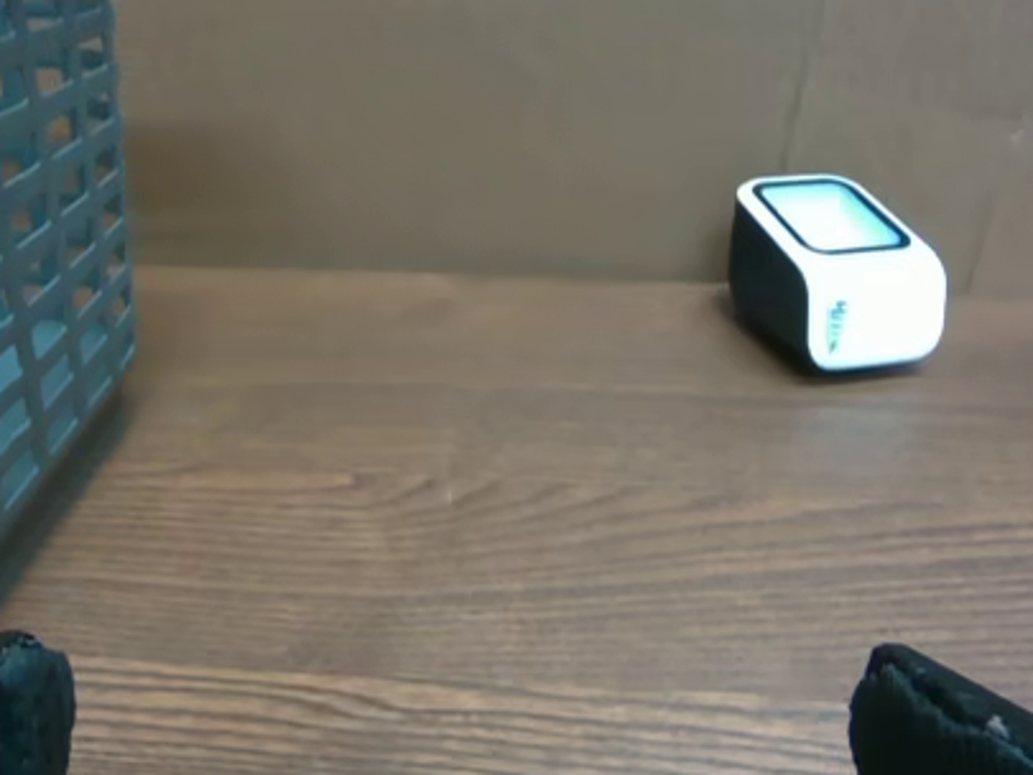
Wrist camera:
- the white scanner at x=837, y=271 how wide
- 12.5 centimeters
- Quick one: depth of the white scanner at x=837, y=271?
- 45.9 centimeters
